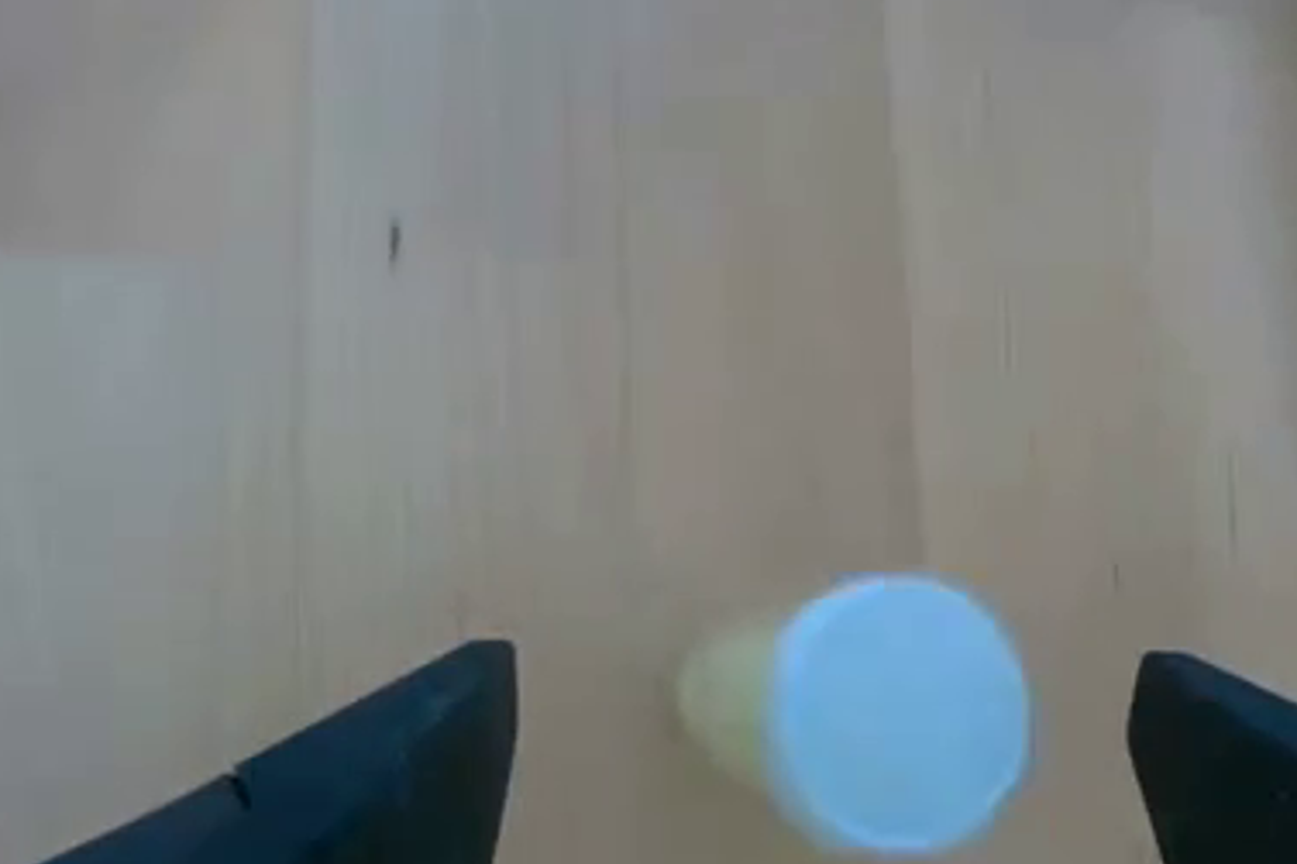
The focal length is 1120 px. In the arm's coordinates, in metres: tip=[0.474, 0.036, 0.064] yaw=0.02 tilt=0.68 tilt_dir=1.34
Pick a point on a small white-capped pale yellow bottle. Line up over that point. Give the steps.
Small white-capped pale yellow bottle: at (875, 714)
Going straight down, the gripper lands at: (830, 697)
Gap right in the picture ≈ 0.004 m
Gap up in the picture ≈ -0.001 m
Picture right, in the arm's axes = (cos(yaw), sin(yaw)) = (cos(0.02), sin(0.02)) = (1.000, 0.020)
Picture up, in the arm's axes = (-sin(yaw), cos(yaw)) = (-0.020, 1.000)
Move = gap right · picture right + gap up · picture up = 0.004 · (1.000, 0.020) + (-0.001) · (-0.020, 1.000) = (0.004, -0.001) m
Target = tip + move = (0.474, 0.036) + (0.004, -0.001) = (0.478, 0.035) m
Distance to move = √(0.004² + (-0.001)²) = 0.004 m
Lined up already (within 0.02 m)? 0.004 < 0.02, so yes
